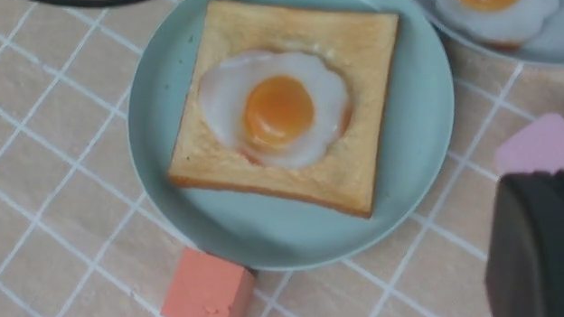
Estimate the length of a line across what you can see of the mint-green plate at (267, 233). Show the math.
True size ~ 18.5 cm
Edges: (181, 2), (399, 220)
Size in pixels = sqrt((399 - 181)**2 + (220 - 2)**2) = 308 px
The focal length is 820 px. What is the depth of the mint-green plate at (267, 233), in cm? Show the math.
Distance = focal length * true size / size in pixels = 820 * 18.5 / 308 = 49.3 cm
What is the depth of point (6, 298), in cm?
47.5
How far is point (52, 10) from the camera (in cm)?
55.3
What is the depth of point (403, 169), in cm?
44.9
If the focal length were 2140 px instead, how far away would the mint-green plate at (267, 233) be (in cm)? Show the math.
Distance = focal length * true size / size in pixels = 2140 * 18.5 / 308 = 128.5 cm
